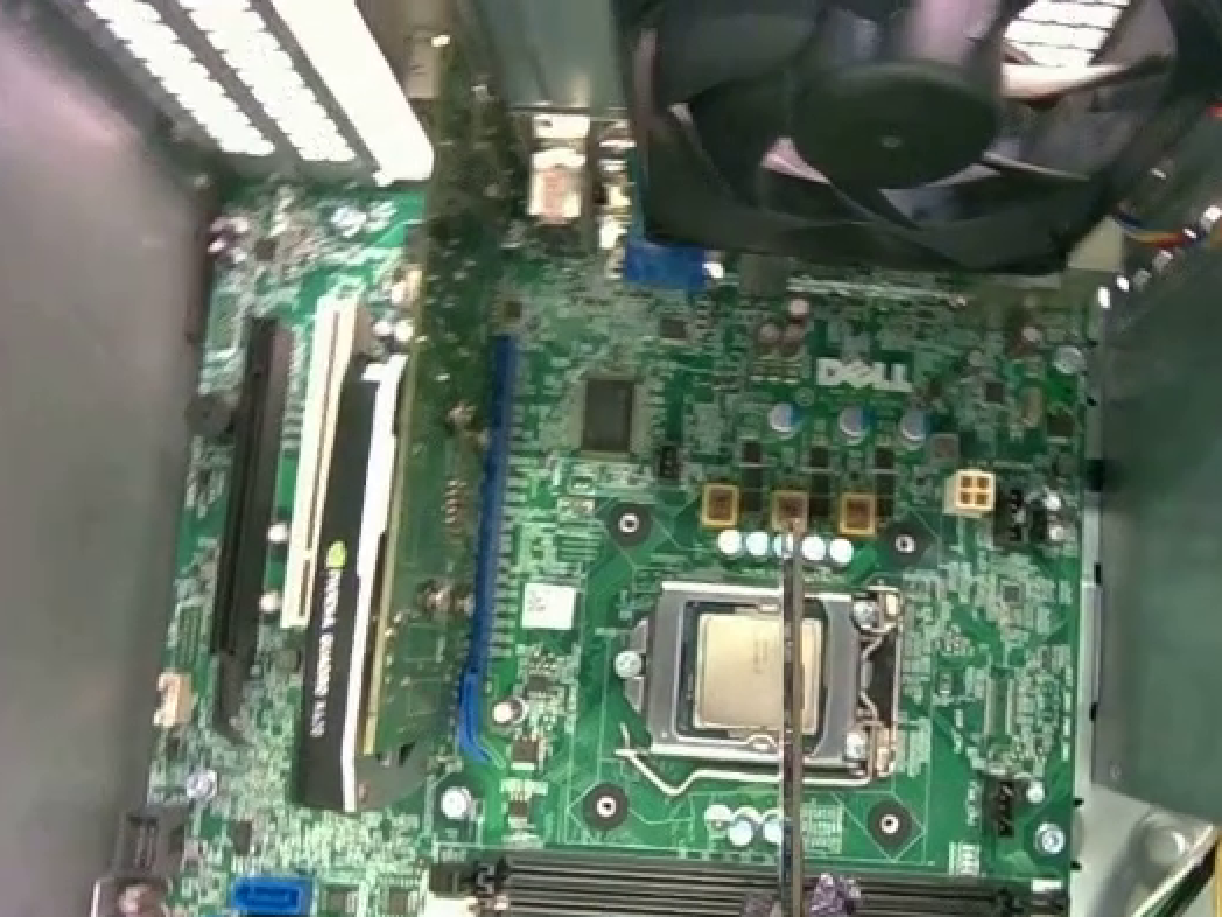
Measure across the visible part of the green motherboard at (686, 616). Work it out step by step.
Actual size ≈ 24.2 cm
Opposite edges: (177, 564), (1075, 656)
Size in pixels = √((1075 − 177)² + (656 − 564)²) = 903 px
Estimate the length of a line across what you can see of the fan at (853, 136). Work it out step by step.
Actual size ≈ 9.4 cm
Opposite edges: (637, 136), (1176, 136)
Size in pixels = 1176 − 637 = 539 px
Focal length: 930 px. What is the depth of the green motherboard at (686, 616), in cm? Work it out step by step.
Depth = focal length × actual size ÷ size in pixels = 930 × 24.2 ÷ 903 = 24.9 cm
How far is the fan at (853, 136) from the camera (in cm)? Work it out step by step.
Depth = focal length × actual size ÷ size in pixels = 930 × 9.4 ÷ 539 = 16.2 cm
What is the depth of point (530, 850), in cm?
23.9
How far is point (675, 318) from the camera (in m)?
0.255
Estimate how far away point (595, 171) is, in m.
0.237
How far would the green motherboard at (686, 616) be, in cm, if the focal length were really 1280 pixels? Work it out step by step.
Depth = focal length × actual size ÷ size in pixels = 1280 × 24.2 ÷ 903 = 34.3 cm
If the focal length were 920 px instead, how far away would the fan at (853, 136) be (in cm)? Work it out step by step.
Depth = focal length × actual size ÷ size in pixels = 920 × 9.4 ÷ 539 = 16.0 cm
